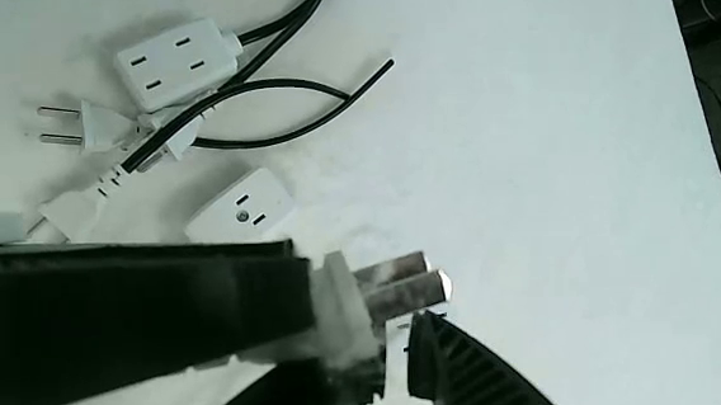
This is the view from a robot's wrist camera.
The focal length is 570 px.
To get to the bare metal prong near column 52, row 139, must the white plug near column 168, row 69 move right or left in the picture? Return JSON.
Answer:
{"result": "left"}
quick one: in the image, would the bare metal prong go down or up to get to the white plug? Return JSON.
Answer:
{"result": "up"}
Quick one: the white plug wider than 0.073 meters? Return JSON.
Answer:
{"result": false}
